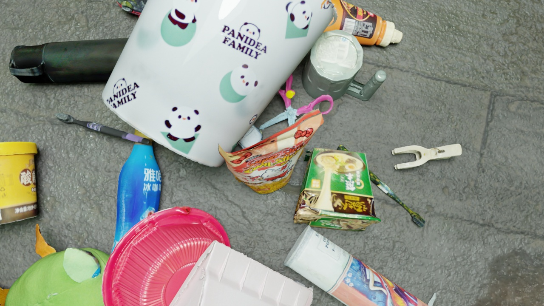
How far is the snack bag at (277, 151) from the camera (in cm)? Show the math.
Edges: (222, 157), (323, 119)
Real size ~ 15.0 cm
Size in pixels = sqrt((323 - 222)**2 + (157 - 119)**2) = 108 px
Focal length ~ 390 px
Depth = focal length * real size / size in pixels = 390 * 15.0 / 108 = 54.2 cm
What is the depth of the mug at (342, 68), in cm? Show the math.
Edges: (301, 74), (386, 74)
Real size ~ 13.3 cm
Size in pixels = 386 - 301 = 85 px
Depth = focal length * real size / size in pixels = 390 * 13.3 / 85 = 61.0 cm
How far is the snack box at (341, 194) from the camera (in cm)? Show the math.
Edges: (293, 219), (380, 219)
Real size ~ 13.1 cm
Size in pixels = 380 - 293 = 87 px
Depth = focal length * real size / size in pixels = 390 * 13.1 / 87 = 58.7 cm
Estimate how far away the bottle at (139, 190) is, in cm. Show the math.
Edges: (151, 143), (111, 250)
Real size ~ 17.6 cm
Size in pixels = sqrt((151 - 111)**2 + (250 - 143)**2) = 114 px
Depth = focal length * real size / size in pixels = 390 * 17.6 / 114 = 60.2 cm
